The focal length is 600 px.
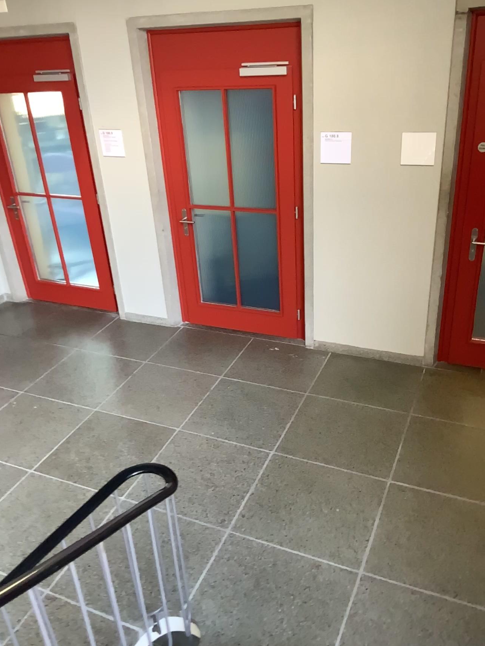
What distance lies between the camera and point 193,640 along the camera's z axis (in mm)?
2626

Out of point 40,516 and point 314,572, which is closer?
point 314,572

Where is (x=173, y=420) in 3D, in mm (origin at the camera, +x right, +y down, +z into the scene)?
(-478, 676, 4150)

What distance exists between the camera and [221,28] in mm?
4082

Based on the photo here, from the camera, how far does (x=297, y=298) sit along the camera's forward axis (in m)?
4.80

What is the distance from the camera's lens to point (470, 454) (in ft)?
12.0

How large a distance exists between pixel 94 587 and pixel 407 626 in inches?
55.7

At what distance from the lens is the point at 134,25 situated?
167 inches

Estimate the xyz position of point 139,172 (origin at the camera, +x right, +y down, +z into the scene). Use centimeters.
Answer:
(-83, -122, 482)

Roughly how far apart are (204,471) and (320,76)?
104 inches

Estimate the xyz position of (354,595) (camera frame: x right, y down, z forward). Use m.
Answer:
(0.53, 1.29, 2.86)

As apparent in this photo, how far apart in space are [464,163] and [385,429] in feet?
5.85

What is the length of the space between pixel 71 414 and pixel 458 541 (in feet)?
8.71

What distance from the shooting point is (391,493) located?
342 cm

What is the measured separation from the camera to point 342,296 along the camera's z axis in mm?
4609

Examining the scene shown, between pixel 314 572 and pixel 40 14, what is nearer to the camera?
pixel 314 572

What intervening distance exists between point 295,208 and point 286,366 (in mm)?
1213

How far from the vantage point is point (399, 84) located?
374 cm

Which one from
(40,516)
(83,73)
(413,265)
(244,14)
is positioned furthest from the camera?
(83,73)

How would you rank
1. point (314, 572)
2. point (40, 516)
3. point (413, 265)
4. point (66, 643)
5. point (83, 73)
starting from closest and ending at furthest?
point (66, 643), point (314, 572), point (40, 516), point (413, 265), point (83, 73)

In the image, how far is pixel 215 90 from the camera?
4.30m

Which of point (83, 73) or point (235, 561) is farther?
point (83, 73)

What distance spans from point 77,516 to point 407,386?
286 centimetres
